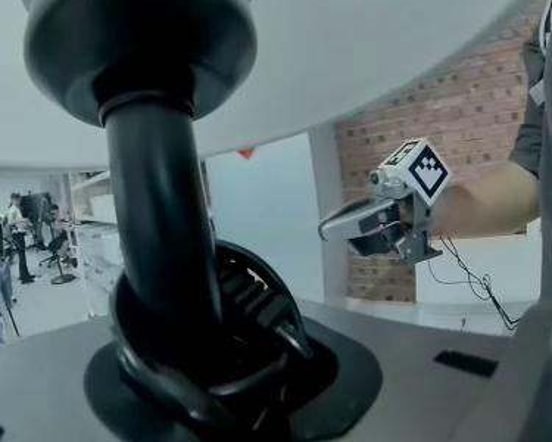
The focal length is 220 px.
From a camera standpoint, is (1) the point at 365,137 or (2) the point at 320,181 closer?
(2) the point at 320,181

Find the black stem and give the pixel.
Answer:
[161,233]

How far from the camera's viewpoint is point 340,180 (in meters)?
1.285

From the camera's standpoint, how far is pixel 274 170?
0.862 metres

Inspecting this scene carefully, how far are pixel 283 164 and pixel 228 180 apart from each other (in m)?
0.277

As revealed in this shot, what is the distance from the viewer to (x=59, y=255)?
2940mm

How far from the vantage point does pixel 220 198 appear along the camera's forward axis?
1.021 meters

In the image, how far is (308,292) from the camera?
92.9 centimetres

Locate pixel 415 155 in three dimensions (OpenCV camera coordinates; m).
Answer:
(0.192, -0.080, 0.282)

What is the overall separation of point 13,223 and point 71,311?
7.363 feet

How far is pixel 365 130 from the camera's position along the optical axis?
3.981 ft

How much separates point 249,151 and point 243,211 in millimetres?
267

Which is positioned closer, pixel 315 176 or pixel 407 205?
pixel 407 205

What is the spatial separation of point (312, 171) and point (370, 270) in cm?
90.0

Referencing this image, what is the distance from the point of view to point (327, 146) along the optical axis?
1.041m

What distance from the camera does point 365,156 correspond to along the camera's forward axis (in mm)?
1256

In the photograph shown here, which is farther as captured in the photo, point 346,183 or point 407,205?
point 346,183

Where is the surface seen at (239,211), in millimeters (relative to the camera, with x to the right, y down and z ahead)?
(-162, -41, 991)
